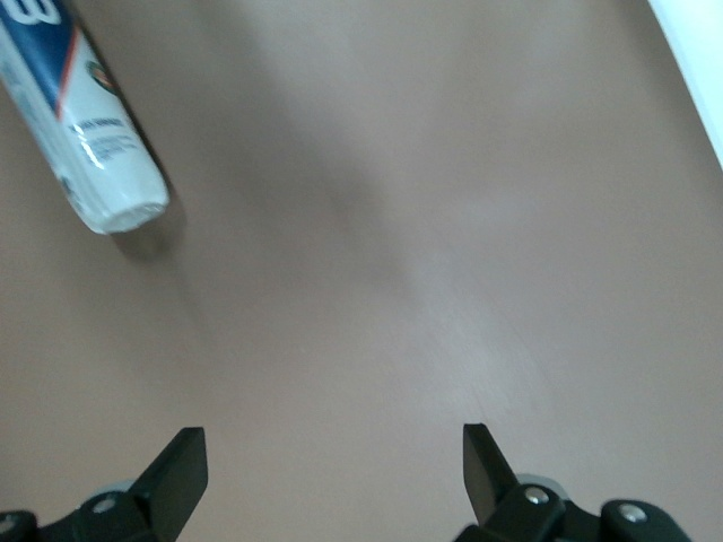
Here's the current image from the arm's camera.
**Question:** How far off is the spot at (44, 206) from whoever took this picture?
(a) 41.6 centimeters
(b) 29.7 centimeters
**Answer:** (a) 41.6 centimeters

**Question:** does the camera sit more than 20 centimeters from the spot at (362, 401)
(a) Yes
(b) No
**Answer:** (a) Yes

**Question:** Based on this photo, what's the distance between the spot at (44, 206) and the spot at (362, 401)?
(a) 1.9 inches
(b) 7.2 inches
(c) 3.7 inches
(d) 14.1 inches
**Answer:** (d) 14.1 inches

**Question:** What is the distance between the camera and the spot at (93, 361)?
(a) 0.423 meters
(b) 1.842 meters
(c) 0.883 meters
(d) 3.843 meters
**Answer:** (a) 0.423 meters

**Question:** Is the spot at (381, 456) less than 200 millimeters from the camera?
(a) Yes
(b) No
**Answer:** (b) No

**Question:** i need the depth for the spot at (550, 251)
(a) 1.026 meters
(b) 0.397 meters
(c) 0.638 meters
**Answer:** (b) 0.397 meters

